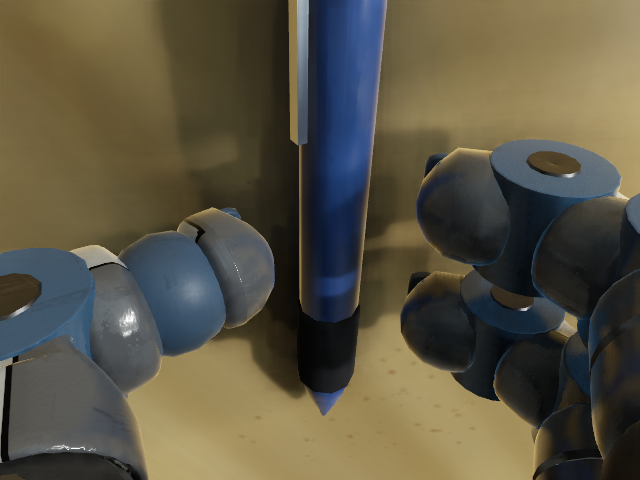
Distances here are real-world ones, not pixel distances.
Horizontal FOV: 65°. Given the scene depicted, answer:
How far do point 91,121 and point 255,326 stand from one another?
2.70 inches

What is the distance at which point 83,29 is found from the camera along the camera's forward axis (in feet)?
0.31

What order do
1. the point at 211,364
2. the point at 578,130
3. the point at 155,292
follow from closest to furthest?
the point at 155,292 < the point at 578,130 < the point at 211,364

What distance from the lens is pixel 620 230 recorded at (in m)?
0.07

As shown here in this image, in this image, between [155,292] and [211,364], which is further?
[211,364]

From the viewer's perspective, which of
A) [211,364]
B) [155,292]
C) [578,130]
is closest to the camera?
[155,292]

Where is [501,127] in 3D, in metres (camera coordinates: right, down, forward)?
(0.038, -0.024, 0.105)

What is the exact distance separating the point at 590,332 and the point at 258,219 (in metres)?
0.07

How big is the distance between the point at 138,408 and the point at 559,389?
0.432 ft

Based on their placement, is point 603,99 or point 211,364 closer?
point 603,99

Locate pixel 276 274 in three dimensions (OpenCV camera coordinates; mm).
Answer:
(-11, 9, 130)

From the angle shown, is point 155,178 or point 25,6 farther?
point 155,178

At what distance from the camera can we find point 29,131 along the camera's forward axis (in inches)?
4.21

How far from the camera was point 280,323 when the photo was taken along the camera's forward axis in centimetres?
14.1

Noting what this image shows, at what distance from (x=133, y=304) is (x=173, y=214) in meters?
0.04

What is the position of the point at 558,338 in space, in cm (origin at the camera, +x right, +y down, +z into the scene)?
(4.5, 1.9, 9.4)

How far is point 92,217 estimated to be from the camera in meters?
0.12

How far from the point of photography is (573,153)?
8.9 cm

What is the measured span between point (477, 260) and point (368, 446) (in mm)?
113

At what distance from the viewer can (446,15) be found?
0.302 ft

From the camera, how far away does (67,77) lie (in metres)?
0.10

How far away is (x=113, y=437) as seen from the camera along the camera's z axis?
6.3 cm
